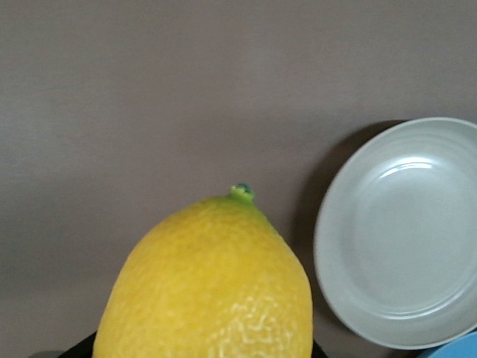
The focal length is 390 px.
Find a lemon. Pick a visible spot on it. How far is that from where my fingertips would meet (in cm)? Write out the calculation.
Where the fingertips would meet: pixel (206, 334), depth ≈ 16.4 cm
Lemon: pixel (204, 338), depth ≈ 9.0 cm
Ahead = object depth − fingertip depth = 9.0 − 16.4 = -7.4 cm
Right of the fingertips ≈ 0.4 cm
Down from the fingertips ≈ -2.7 cm
Total distance = √(ahead² + right² + down²) = √((-7.4)² + 0.4² + (-2.7)²) = 7.9 cm
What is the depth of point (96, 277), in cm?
30.1
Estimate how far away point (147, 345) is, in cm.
9.2
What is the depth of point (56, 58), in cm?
27.5
